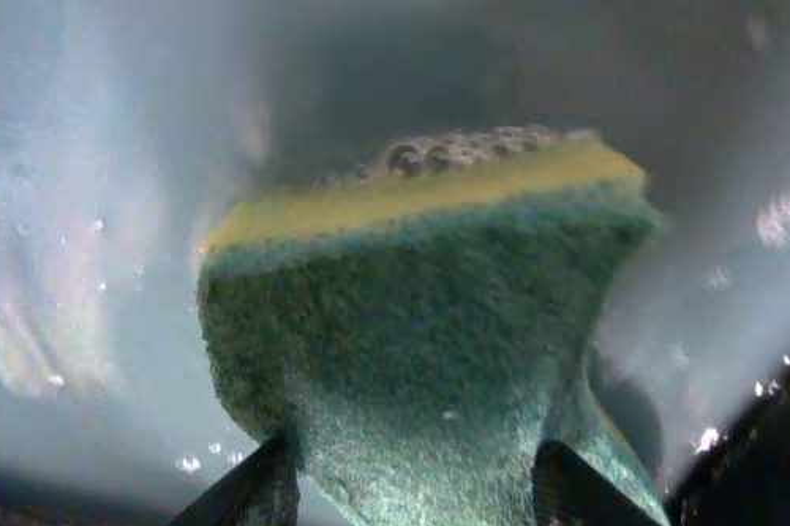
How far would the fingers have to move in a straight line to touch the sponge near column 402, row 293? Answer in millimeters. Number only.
37

